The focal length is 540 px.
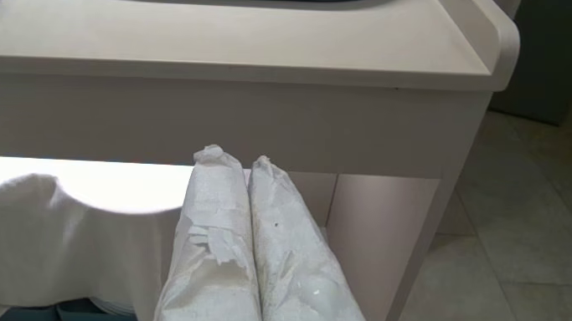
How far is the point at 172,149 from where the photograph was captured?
1.541 feet

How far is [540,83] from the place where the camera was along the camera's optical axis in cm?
209.1

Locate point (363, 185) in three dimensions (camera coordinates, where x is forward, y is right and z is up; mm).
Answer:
(770, 102, -35)

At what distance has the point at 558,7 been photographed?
1921 millimetres

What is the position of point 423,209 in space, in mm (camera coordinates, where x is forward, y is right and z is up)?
(544, 129, -48)

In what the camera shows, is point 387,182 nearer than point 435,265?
Yes

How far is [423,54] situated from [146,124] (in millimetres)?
228

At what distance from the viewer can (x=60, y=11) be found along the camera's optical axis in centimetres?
47.2

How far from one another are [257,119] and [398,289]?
266 millimetres

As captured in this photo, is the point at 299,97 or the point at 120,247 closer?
the point at 299,97

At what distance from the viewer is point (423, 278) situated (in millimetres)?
1458

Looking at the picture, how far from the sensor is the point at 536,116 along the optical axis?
7.123ft

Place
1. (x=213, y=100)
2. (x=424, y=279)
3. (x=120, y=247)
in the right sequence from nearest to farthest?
(x=213, y=100) < (x=120, y=247) < (x=424, y=279)

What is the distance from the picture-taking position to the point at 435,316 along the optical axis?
137.3 centimetres

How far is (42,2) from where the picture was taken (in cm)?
48.2

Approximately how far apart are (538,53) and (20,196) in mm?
1856

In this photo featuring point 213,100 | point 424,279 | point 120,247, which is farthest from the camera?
point 424,279

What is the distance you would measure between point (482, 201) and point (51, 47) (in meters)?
1.535

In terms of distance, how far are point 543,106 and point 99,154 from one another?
1.996 meters

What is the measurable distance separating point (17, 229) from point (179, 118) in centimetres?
35.1

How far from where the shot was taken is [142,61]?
0.411 metres

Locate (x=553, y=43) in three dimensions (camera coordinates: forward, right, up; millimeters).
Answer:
(1997, 871, 378)
